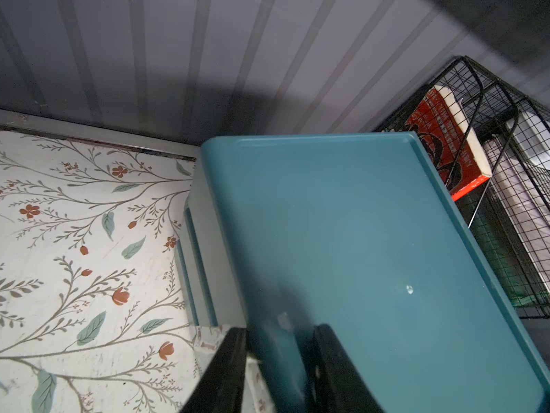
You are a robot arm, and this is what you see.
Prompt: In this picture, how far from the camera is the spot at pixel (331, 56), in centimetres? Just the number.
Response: 28.0

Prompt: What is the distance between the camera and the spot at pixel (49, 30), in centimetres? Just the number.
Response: 22.4

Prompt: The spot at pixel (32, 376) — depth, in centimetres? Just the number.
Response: 20.6

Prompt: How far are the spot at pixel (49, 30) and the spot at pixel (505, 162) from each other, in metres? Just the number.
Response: 0.637

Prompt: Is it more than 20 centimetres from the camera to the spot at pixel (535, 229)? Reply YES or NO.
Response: YES

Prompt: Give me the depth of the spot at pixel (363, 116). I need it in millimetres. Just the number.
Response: 373

